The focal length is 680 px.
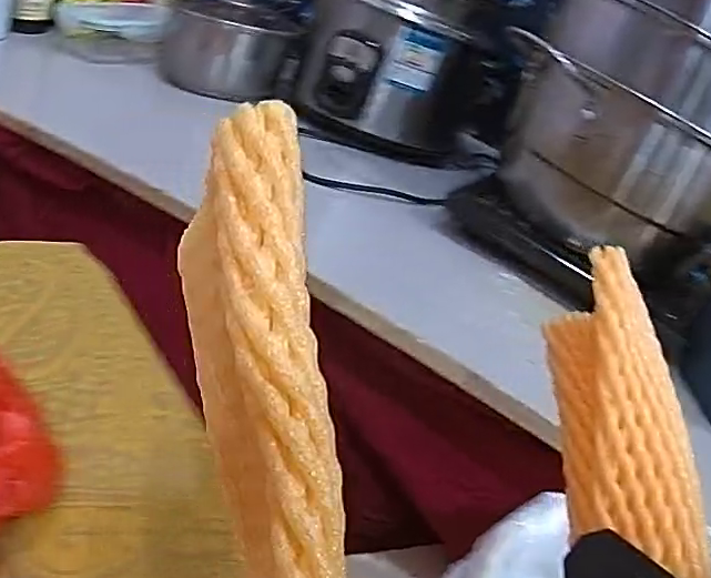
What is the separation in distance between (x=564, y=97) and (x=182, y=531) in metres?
0.51

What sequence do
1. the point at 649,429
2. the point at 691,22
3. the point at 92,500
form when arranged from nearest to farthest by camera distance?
1. the point at 649,429
2. the point at 92,500
3. the point at 691,22

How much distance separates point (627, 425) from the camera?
0.16 m

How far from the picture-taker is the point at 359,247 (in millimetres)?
604

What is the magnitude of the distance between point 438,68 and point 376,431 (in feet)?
1.45

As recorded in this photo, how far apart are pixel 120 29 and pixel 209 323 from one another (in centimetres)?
87.5

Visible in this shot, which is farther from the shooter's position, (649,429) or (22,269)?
(22,269)

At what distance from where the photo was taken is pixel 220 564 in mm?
314

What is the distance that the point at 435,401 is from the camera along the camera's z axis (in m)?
0.61

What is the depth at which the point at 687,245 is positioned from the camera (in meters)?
0.64

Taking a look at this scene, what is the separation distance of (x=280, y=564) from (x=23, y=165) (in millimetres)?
723

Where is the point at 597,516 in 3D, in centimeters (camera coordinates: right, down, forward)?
(6.2, 5.5, 15.7)

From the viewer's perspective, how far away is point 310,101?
33.27 inches

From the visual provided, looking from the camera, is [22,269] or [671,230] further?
[671,230]

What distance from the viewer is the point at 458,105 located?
2.805ft

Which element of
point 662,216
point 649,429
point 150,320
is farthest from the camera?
point 150,320

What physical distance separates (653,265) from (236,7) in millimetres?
599

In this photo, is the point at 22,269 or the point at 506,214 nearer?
the point at 22,269

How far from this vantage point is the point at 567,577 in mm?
143

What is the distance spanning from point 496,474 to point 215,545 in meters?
0.35

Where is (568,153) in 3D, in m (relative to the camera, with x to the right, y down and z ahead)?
(0.202, -0.135, 0.624)

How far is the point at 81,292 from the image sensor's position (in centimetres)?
47.1

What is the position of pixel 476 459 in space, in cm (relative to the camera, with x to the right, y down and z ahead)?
(11.3, 15.4, 60.7)
